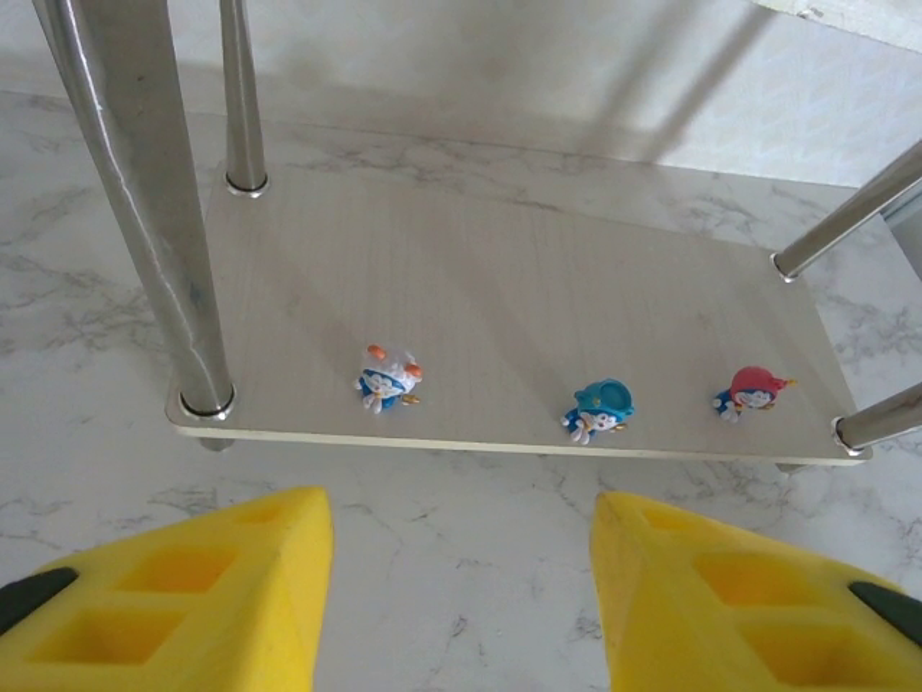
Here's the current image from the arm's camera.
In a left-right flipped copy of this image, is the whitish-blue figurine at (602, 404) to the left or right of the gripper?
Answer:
left
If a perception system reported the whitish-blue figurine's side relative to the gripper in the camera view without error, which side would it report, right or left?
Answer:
right
